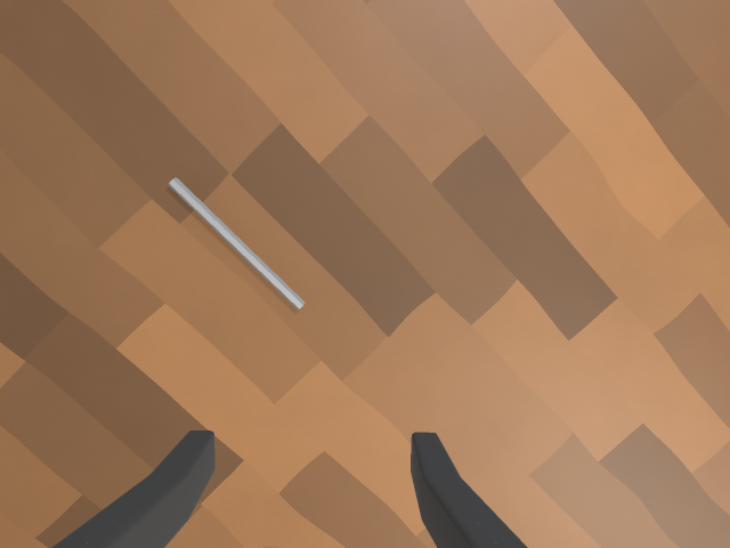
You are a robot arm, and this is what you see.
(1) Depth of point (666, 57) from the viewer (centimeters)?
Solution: Looking through the camera, point (666, 57) is about 24.3 centimeters away.
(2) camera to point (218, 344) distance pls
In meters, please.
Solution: The distance between the lens and point (218, 344) is 0.244 meters.
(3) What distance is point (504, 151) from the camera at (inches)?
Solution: The camera sees point (504, 151) at a depth of 9.6 inches.
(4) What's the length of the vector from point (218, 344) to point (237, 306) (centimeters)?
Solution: Measured point to point, point (218, 344) and point (237, 306) are 2.1 centimeters apart.
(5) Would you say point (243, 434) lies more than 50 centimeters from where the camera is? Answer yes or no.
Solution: No.
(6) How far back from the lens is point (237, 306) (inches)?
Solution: The estimated depth of point (237, 306) from the camera is 9.5 inches.
